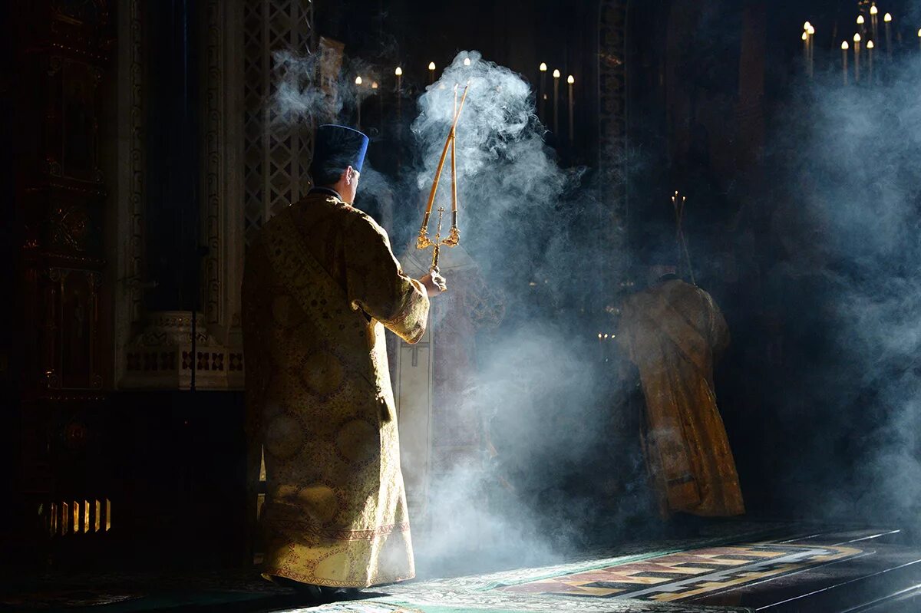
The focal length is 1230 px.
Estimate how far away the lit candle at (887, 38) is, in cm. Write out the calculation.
Endpoints: (887, 12), (888, 57)
True size ≈ 29.3 cm
Size in pixels = √((888 − 887)² + (57 − 12)²) = 45 px
Depth = focal length × true size ÷ size in pixels = 1230 × 29.3 ÷ 45 = 800.9 cm
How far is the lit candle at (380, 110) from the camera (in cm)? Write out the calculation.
Endpoints: (376, 82), (382, 133)
True size ≈ 34.1 cm
Size in pixels = √((382 − 376)² + (133 − 82)²) = 51 px
Depth = focal length × true size ÷ size in pixels = 1230 × 34.1 ÷ 51 = 822.4 cm
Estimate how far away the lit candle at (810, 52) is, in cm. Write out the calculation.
Endpoints: (809, 22), (809, 76)
True size ≈ 35.0 cm
Size in pixels = 76 − 22 = 54 px
Depth = focal length × true size ÷ size in pixels = 1230 × 35.0 ÷ 54 = 797.2 cm
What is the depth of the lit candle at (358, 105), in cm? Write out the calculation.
Endpoints: (358, 75), (358, 129)
True size ≈ 31.6 cm
Size in pixels = 129 − 75 = 54 px
Depth = focal length × true size ÷ size in pixels = 1230 × 31.6 ÷ 54 = 719.8 cm
